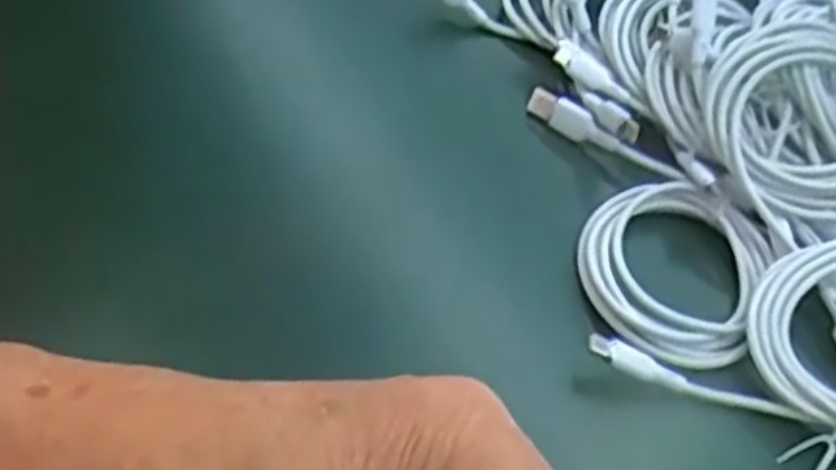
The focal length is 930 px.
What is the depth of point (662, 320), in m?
0.363
